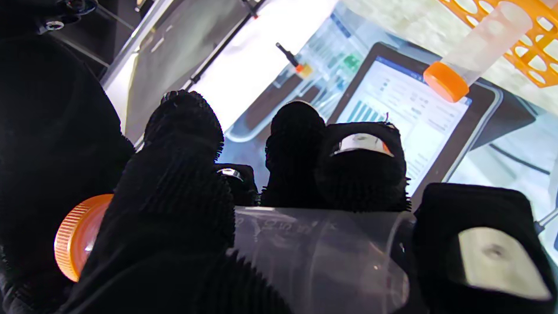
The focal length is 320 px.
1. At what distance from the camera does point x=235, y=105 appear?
That's 123.7 cm.
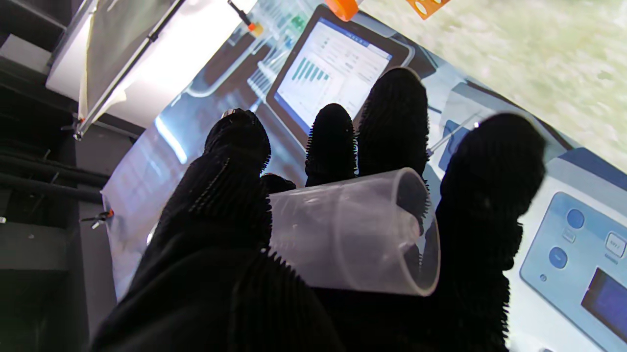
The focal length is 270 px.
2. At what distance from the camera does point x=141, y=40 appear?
That's 128.7 cm.
